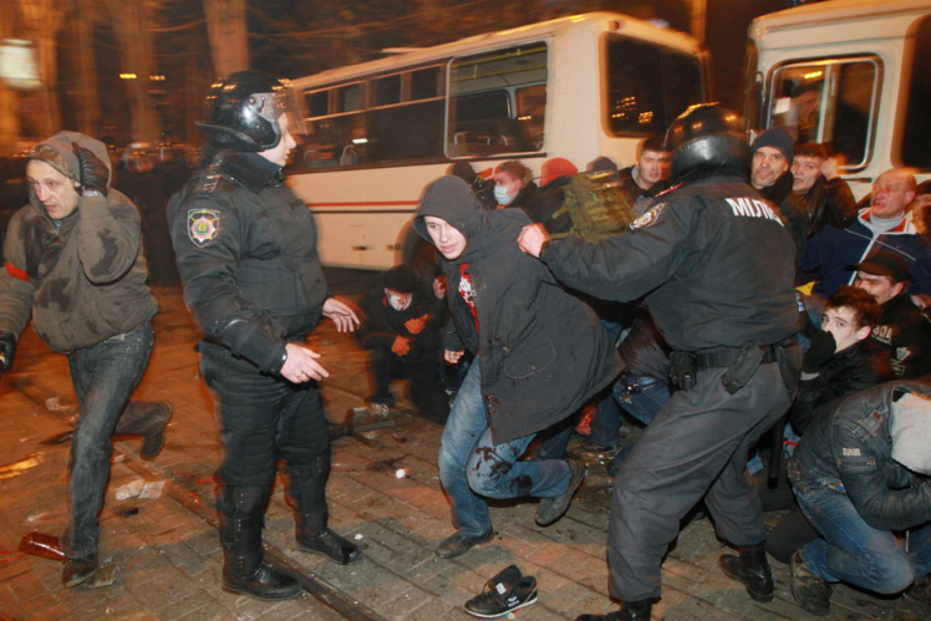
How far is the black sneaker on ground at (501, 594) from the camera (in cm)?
284.4
